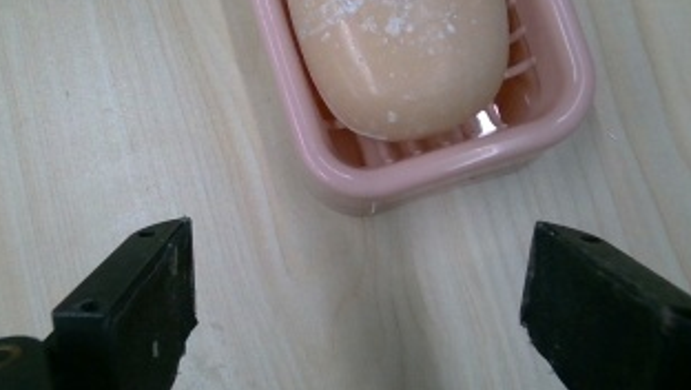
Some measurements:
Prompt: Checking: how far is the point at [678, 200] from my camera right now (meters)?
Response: 0.165 m

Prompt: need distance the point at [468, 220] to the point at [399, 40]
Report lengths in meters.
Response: 0.068 m

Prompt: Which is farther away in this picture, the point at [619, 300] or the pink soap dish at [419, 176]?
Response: the pink soap dish at [419, 176]

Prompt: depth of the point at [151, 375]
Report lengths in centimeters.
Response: 7.4 cm

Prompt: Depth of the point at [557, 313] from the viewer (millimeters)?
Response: 88 mm

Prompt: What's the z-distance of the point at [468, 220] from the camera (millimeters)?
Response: 164 mm

